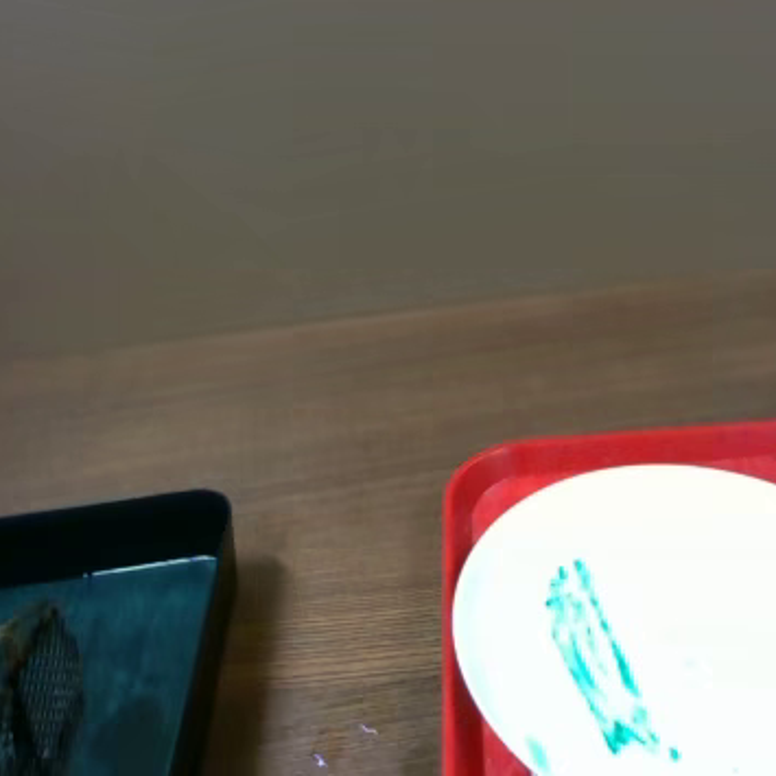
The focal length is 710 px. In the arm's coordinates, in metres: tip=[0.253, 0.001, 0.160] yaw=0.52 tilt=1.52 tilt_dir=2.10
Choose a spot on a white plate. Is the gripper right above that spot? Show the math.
White plate: pixel (696, 602)
Going straight down, the gripper lands: below the image
Error right in the image ≈ 0.096 m
Error up in the image ≈ 0.154 m
Image right, in the arm's axes = (cos(yaw), sin(yaw)) = (cos(0.52), sin(0.52)) = (0.868, 0.497)
Image up, in the arm's axes = (-sin(yaw), cos(yaw)) = (-0.497, 0.868)
Move = error right * image right + error up * image up = 0.096 * (0.868, 0.497) + 0.154 * (-0.497, 0.868) = (0.007, 0.181) m
Target = tip + move = (0.253, 0.001) + (0.007, 0.181) = (0.260, 0.182) m
Distance to move = sqrt(0.007^2 + 0.181^2) = 0.181 m
Lined up (within 0.02 m)? 0.181 >= 0.02, so no
